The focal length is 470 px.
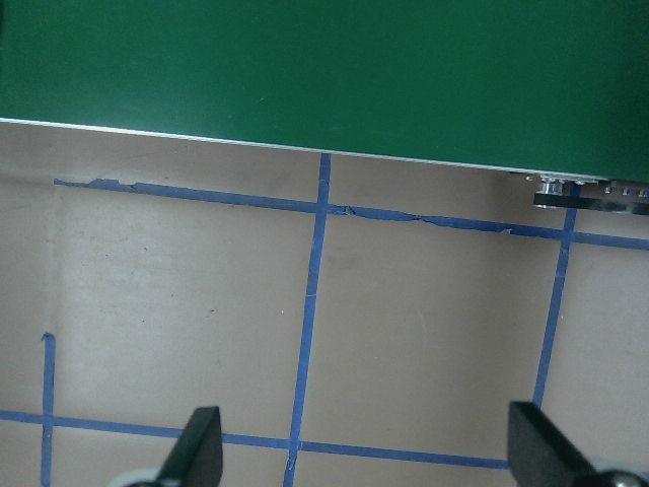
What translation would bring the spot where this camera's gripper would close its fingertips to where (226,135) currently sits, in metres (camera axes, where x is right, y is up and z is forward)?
(-0.090, 0.140, 0.199)

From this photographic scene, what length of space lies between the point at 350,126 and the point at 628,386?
382 millimetres

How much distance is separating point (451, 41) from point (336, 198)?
0.16 m

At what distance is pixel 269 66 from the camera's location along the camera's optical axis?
355 mm

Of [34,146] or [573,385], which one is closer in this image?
[34,146]

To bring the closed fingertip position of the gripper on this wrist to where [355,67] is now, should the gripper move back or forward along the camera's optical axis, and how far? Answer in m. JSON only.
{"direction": "forward", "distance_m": 0.196}

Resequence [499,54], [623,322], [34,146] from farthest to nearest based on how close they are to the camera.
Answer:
[623,322] > [34,146] > [499,54]

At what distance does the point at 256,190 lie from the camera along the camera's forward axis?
436mm

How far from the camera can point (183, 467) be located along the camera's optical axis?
11.0 centimetres

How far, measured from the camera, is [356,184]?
0.44m

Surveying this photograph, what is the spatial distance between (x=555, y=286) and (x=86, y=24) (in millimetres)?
462

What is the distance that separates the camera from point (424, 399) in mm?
465

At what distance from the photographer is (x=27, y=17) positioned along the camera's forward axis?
0.35 meters

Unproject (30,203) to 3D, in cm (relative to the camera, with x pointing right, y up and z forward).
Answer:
(-27.9, 3.4, 43.4)

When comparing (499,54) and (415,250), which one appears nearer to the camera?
(499,54)

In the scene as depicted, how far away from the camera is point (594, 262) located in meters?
0.45

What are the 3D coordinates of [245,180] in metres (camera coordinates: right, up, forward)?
(-0.079, 0.056, 0.435)

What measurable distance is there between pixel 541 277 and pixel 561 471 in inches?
14.60

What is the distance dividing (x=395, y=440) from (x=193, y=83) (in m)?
0.38

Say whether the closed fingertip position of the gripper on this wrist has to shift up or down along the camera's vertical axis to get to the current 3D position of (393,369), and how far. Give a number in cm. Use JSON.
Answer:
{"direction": "down", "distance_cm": 6.7}

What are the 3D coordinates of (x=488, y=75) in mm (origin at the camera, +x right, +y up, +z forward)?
(121, 126, 358)

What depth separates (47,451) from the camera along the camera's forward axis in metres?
0.47

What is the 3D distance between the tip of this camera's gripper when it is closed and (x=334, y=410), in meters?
0.33

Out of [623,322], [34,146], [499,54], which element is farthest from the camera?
[623,322]

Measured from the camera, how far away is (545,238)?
1.467ft

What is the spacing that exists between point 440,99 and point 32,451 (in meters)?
0.51
